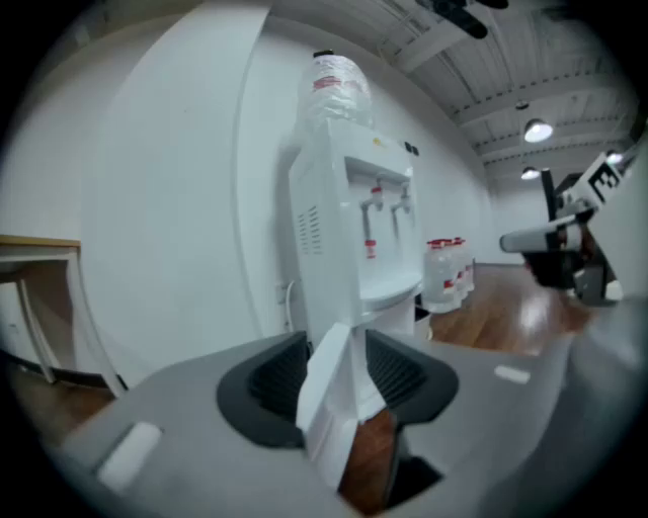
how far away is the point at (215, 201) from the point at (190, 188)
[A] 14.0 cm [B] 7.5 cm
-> B
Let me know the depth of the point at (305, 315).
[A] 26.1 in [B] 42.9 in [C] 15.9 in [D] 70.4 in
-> A
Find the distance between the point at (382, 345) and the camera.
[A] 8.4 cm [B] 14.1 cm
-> A
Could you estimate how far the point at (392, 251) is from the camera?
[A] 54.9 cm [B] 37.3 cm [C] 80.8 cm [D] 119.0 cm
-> B
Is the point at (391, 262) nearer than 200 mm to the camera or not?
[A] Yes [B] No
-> B
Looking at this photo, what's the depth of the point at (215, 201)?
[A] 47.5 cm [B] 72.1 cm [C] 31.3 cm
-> C
